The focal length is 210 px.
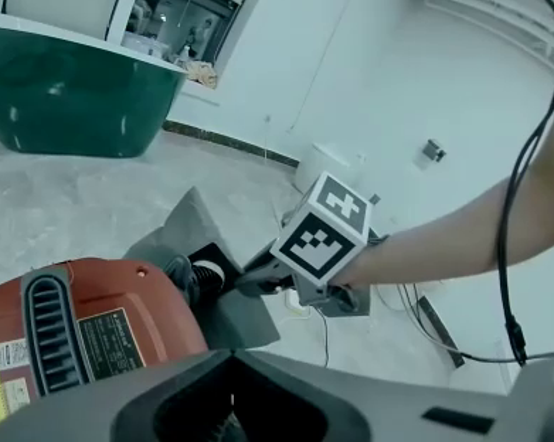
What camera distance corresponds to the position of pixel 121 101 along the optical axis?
29.50 inches

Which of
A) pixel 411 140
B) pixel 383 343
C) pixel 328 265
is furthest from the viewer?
pixel 411 140

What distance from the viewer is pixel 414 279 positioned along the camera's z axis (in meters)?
0.23

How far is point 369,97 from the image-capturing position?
7.240ft

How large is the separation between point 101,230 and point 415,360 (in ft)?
6.09

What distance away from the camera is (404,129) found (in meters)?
2.00

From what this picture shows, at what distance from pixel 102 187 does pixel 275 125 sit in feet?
5.73

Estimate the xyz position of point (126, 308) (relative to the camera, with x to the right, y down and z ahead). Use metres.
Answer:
(-0.121, 0.071, 0.139)

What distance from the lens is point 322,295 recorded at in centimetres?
22.6

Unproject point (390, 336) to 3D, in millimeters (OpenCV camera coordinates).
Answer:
(717, 669, 1169)

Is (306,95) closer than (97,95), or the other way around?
(97,95)

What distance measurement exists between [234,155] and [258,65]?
0.78m

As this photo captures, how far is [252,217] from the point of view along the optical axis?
1243 mm

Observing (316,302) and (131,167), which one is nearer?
(316,302)

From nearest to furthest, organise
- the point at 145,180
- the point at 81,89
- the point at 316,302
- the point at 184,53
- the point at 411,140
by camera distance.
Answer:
1. the point at 316,302
2. the point at 81,89
3. the point at 145,180
4. the point at 184,53
5. the point at 411,140

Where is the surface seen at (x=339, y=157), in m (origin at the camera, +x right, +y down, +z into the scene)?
(0.582, -0.582, 2.010)

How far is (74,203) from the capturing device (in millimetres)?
601

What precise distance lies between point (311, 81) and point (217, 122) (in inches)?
38.75

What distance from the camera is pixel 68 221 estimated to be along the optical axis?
0.54 m

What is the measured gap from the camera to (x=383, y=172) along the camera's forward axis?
7.018 ft

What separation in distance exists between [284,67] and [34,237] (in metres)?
2.08

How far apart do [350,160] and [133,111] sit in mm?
1907

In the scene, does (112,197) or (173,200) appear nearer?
(112,197)
